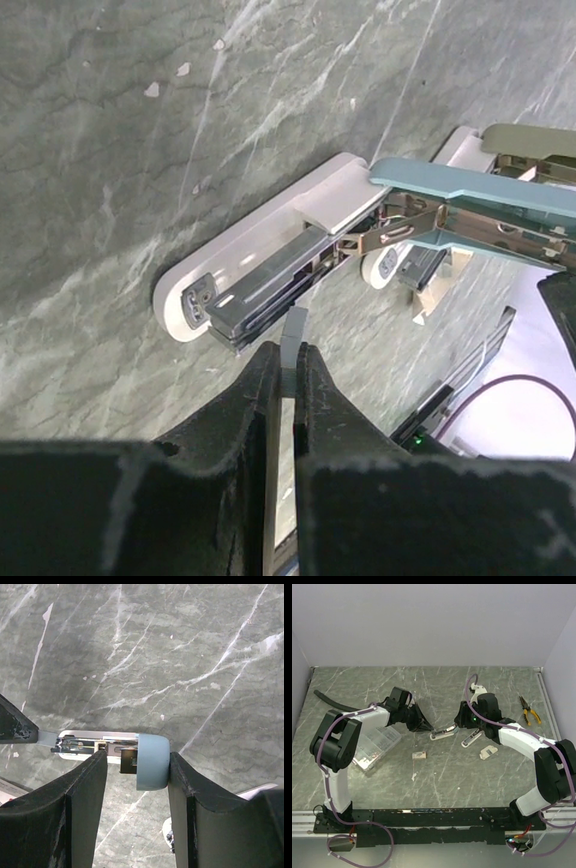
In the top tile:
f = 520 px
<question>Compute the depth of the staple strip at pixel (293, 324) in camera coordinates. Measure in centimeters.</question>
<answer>15.5 cm</answer>
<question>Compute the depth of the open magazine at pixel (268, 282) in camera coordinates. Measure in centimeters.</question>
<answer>17.3 cm</answer>
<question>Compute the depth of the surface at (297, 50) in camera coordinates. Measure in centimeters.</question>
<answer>16.9 cm</answer>
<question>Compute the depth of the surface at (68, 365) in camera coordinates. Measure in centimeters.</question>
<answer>16.2 cm</answer>
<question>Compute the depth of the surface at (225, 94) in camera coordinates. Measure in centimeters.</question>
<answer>15.6 cm</answer>
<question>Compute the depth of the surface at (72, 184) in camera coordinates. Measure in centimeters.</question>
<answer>13.4 cm</answer>
